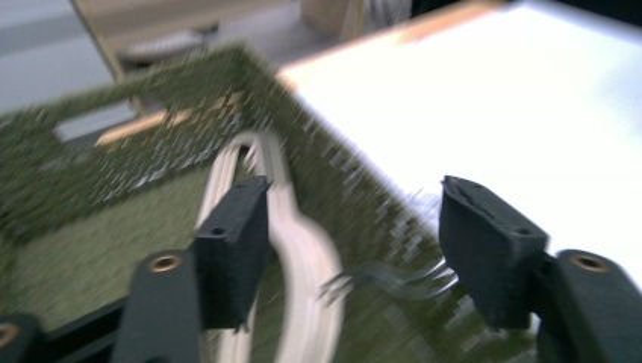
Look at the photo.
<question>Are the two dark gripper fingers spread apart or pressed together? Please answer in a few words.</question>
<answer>Spread apart</answer>
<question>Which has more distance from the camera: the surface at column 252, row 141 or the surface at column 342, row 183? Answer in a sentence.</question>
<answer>Ranking the surface at column 342, row 183 and the surface at column 252, row 141 by depth, the farther comes out as the surface at column 252, row 141.</answer>
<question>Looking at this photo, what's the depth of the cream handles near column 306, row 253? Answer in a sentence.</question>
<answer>The camera's distance to the cream handles near column 306, row 253 comes out to 193mm.</answer>
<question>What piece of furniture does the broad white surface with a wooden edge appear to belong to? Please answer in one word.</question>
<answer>Table</answer>
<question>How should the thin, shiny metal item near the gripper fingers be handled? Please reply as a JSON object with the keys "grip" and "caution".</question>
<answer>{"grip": "gentle but secure", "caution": "avoid bending it or snagging it on the mesh"}</answer>
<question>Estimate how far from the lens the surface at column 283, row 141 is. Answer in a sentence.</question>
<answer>Along the camera's viewing axis, the surface at column 283, row 141 is 298mm out.</answer>
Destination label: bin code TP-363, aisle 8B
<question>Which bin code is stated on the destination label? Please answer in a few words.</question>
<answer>TP-363</answer>
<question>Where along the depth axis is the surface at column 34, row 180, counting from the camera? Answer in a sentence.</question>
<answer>The surface at column 34, row 180 appears at a camera distance of 280mm.</answer>
